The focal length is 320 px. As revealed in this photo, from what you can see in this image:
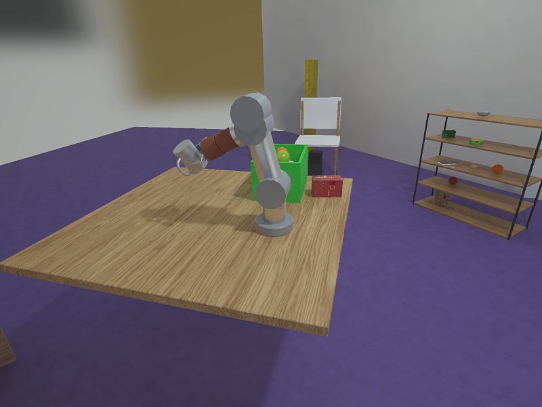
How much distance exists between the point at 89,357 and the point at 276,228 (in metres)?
1.128

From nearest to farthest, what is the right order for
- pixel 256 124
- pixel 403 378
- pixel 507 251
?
1. pixel 256 124
2. pixel 403 378
3. pixel 507 251

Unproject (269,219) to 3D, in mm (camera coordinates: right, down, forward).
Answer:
(-3, 53, 1060)

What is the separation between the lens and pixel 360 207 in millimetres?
2814

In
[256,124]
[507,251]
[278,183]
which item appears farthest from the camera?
[507,251]

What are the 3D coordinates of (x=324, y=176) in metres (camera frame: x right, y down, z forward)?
(0.227, -0.114, 1.352)

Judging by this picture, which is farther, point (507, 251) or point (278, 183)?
point (507, 251)

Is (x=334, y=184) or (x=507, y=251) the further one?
(x=507, y=251)

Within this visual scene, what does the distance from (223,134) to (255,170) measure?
0.309 m

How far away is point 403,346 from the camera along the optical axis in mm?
1455

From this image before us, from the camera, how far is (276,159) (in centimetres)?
99.8

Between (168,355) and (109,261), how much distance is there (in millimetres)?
720

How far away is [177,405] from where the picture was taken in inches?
48.60

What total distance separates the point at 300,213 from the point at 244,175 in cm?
52.6

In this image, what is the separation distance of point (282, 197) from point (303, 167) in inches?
15.77

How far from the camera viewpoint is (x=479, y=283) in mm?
1841

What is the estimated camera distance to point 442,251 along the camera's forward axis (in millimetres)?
2153

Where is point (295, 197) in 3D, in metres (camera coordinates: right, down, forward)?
(0.101, -0.026, 1.288)

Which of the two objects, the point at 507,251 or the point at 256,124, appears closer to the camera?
the point at 256,124

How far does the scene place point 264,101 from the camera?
3.113 ft

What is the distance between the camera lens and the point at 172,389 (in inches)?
50.96

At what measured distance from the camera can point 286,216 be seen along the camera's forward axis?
1110mm

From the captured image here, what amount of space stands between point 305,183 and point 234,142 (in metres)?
0.591
